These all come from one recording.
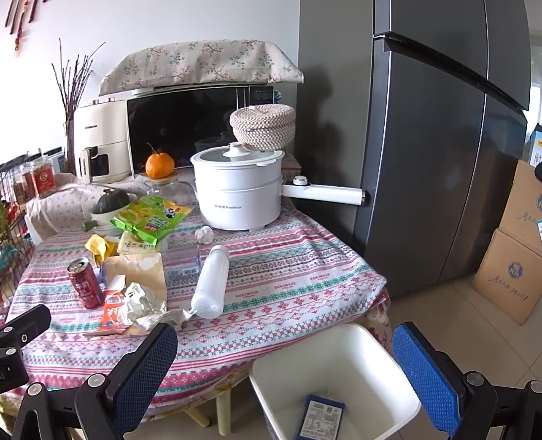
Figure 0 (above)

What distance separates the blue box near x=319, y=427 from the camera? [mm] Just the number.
416
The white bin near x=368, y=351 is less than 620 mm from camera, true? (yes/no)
Yes.
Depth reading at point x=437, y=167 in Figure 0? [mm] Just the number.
599
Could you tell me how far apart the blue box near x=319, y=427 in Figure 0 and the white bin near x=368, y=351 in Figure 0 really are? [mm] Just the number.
225
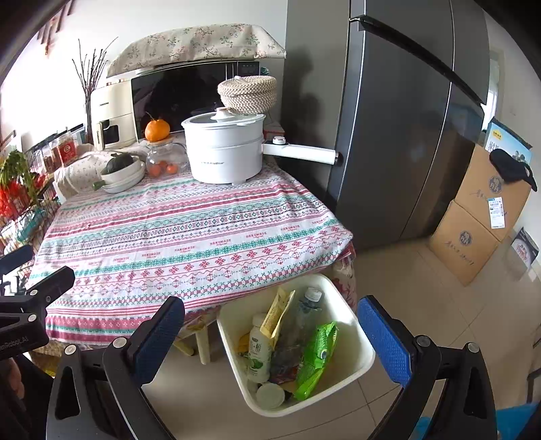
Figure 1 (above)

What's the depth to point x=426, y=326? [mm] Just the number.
553
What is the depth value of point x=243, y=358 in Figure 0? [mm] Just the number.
316
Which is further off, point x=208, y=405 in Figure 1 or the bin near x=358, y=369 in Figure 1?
point x=208, y=405 in Figure 1
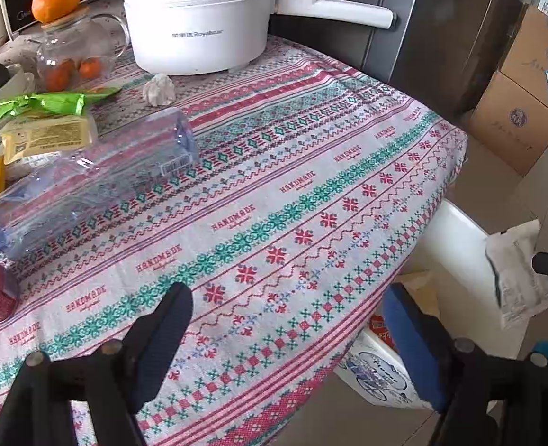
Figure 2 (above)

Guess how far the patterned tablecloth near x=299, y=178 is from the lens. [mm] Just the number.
272
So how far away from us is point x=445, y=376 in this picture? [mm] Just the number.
61
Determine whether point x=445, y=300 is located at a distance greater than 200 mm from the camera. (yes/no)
Yes.
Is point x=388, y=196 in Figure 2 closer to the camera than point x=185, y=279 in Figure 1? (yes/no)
Yes.
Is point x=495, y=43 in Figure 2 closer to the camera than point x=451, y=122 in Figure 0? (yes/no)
No.
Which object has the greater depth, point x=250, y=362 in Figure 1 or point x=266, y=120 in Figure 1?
point x=266, y=120 in Figure 1
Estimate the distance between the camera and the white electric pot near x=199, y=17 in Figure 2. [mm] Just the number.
277
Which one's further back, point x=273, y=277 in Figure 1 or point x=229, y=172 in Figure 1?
point x=229, y=172 in Figure 1
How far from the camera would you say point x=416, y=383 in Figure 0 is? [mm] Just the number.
72
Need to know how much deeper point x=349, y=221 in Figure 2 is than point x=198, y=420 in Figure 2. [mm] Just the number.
97
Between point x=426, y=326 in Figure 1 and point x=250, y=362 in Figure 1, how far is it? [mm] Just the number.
638
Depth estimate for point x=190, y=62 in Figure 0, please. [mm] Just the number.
606
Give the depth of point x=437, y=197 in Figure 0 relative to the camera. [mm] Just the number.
644
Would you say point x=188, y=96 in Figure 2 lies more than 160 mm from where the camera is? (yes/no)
Yes.
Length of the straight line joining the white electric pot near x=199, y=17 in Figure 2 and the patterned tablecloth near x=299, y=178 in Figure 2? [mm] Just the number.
233
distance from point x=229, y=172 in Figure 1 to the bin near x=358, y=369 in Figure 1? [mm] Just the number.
521
